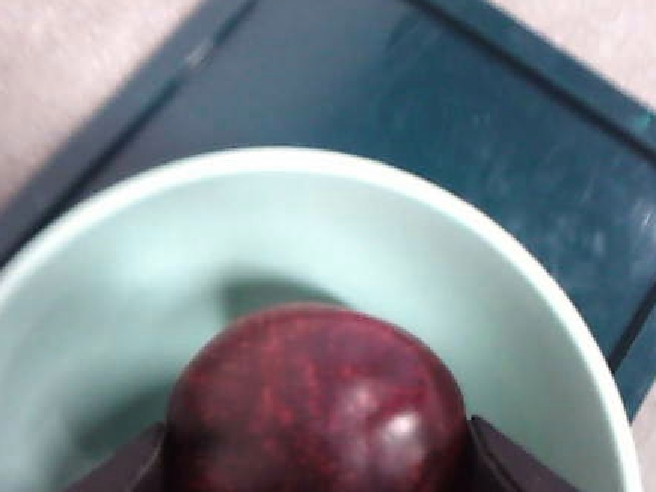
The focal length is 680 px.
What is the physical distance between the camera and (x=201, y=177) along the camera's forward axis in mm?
135

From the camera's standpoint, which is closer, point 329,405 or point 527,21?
point 329,405

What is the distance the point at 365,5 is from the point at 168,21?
6.0cm

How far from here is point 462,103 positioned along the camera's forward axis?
207 millimetres

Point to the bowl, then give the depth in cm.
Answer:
(24,367), 13.6 cm

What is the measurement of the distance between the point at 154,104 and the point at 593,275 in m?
0.132

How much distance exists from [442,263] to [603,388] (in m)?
0.039

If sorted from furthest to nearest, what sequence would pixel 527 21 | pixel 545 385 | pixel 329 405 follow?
pixel 527 21
pixel 545 385
pixel 329 405

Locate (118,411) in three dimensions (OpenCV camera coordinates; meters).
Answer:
(-0.049, 0.039, 0.159)

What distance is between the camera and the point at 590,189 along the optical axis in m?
0.201

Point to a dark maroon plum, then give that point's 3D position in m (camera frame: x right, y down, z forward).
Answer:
(318,464), at (-0.001, 0.032, 0.098)

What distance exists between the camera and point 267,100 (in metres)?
0.201

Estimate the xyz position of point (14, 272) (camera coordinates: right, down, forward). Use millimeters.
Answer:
(-58, 5, 127)

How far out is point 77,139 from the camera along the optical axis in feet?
0.619

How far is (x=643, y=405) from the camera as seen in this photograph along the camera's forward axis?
18.5cm

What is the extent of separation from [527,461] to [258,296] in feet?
0.270

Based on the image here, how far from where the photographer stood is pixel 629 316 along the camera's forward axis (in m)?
0.189

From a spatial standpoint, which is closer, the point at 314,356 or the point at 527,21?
the point at 314,356

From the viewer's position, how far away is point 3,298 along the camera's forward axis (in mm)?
126
